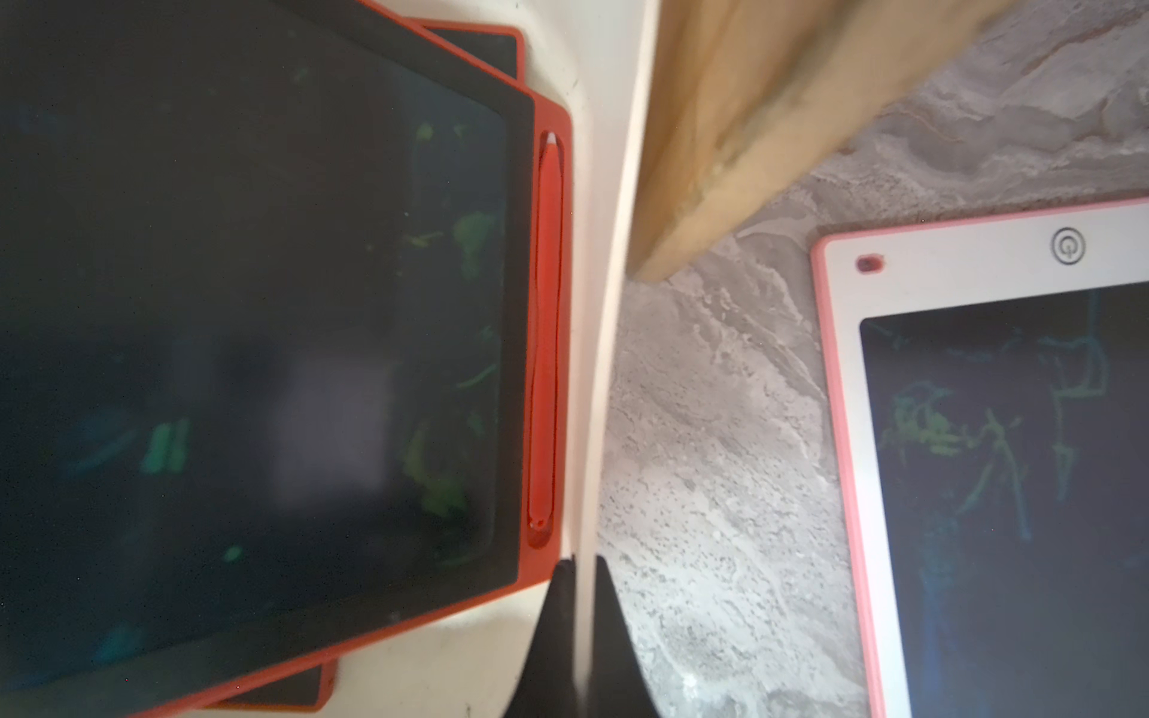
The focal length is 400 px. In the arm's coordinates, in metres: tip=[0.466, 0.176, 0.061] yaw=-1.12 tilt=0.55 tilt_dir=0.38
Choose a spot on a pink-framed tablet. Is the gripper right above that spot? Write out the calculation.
Pink-framed tablet: pixel (987, 320)
Going straight down, the gripper lands at: (572, 532)
Gap right in the image ≈ 0.149 m
Gap up in the image ≈ 0.068 m
Image right, in the arm's axes = (cos(yaw), sin(yaw)) = (cos(-1.12), sin(-1.12)) = (0.436, -0.900)
Image up, in the arm's axes = (-sin(yaw), cos(yaw)) = (0.900, 0.436)
Move = gap right × image right + gap up × image up = 0.149 × (0.436, -0.900) + 0.068 × (0.900, 0.436) = (0.126, -0.104) m
Goal = tip + move = (0.466, 0.176) + (0.126, -0.104) = (0.592, 0.072) m
Distance to move = √(0.126² + (-0.104)²) = 0.163 m
Lined up (within 0.02 m)? 0.163 ≥ 0.02, so no
